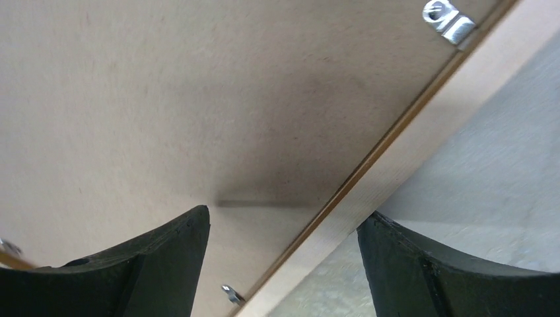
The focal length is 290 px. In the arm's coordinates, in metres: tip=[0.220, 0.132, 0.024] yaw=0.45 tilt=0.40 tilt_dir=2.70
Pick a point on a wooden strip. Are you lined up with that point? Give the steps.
Wooden strip: at (479, 70)
Going straight down, the gripper lands at: (285, 203)
Offset right in the image ≈ 0.072 m
Offset up in the image ≈ 0.074 m
Image right, in the arm's axes = (cos(yaw), sin(yaw)) = (cos(0.45), sin(0.45)) = (0.900, 0.435)
Image up, in the arm's axes = (-sin(yaw), cos(yaw)) = (-0.435, 0.900)
Move = offset right · image right + offset up · image up = 0.072 · (0.900, 0.435) + 0.074 · (-0.435, 0.900) = (0.033, 0.098) m
Target = tip + move = (0.220, 0.132) + (0.033, 0.098) = (0.253, 0.230) m
Length of the move = √(0.033² + 0.098²) = 0.103 m
Lined up (within 0.02 m)? 0.103 ≥ 0.02, so no
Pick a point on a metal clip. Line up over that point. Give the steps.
Metal clip: at (450, 22)
Going straight down, the gripper lands at: (285, 203)
Offset right in the image ≈ 0.059 m
Offset up in the image ≈ 0.089 m
Image right, in the arm's axes = (cos(yaw), sin(yaw)) = (cos(0.45), sin(0.45)) = (0.900, 0.435)
Image up, in the arm's axes = (-sin(yaw), cos(yaw)) = (-0.435, 0.900)
Move = offset right · image right + offset up · image up = 0.059 · (0.900, 0.435) + 0.089 · (-0.435, 0.900) = (0.014, 0.106) m
Target = tip + move = (0.220, 0.132) + (0.014, 0.106) = (0.234, 0.238) m
Length of the move = √(0.014² + 0.106²) = 0.107 m
Lined up already (within 0.02 m)? 0.107 ≥ 0.02, so no
